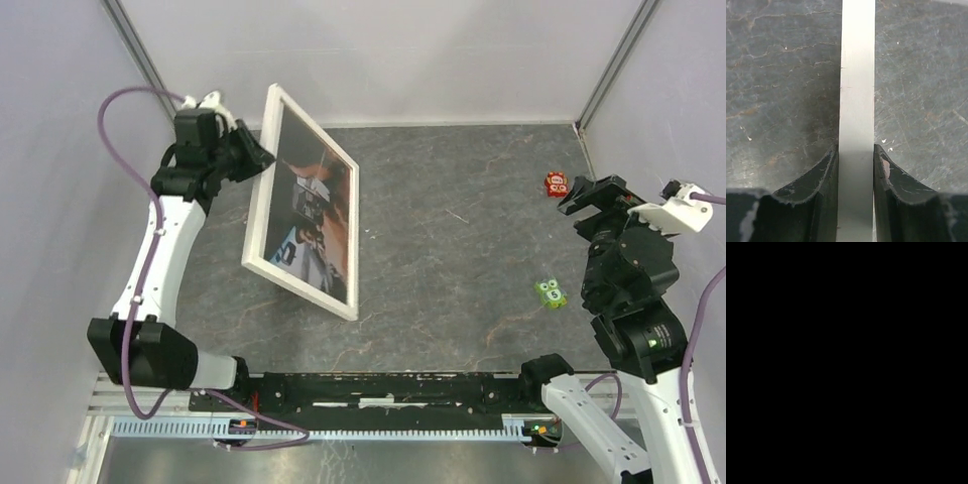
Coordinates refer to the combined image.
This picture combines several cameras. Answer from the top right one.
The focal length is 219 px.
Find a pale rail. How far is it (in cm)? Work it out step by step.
Pixel: (856, 75)
Edge pixels: (839, 121), (873, 121)
Size in pixels = 873 - 839 = 34 px
Actual size ≈ 2.1 cm
Distance from the camera = focal length × actual size / size in pixels = 219 × 2.1 / 34 = 13.5 cm
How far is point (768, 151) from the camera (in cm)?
39.7
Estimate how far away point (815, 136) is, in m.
0.429
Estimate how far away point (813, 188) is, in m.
0.077
